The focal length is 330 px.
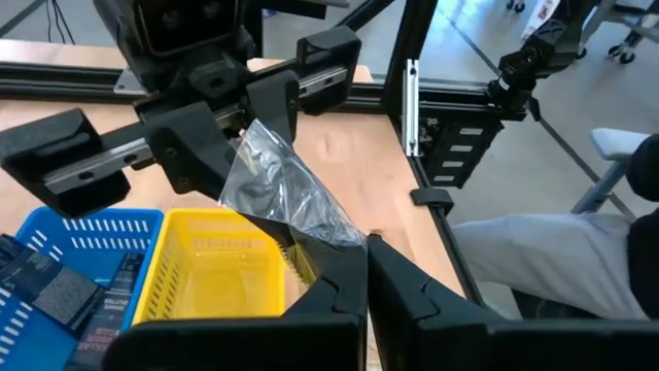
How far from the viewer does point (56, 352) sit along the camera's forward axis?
27.4 cm

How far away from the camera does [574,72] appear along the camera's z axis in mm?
2923

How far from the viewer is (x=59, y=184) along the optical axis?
0.147 m

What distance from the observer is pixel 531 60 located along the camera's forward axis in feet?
1.772

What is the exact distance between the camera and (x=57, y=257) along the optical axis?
1.040 feet

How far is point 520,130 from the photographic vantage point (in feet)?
7.046

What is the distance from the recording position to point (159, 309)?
28.3cm

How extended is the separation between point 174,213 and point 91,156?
0.572 feet

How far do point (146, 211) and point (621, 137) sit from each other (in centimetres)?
82.5

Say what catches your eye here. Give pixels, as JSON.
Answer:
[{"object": "clear-wrapped pack", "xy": [280, 196]}, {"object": "clear wrap", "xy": [348, 239]}]

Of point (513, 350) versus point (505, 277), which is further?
point (505, 277)

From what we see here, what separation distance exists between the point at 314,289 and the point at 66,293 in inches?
11.92

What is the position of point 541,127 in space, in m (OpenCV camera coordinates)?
(1.394, -0.411, 2.208)

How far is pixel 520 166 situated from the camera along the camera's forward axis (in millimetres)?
1875

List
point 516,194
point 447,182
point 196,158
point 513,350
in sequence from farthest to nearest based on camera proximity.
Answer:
point 516,194 > point 447,182 > point 196,158 > point 513,350

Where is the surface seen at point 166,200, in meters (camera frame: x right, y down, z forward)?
(-0.199, 0.014, 0.399)

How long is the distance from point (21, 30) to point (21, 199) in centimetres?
266.5

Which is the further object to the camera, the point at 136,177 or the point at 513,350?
the point at 136,177
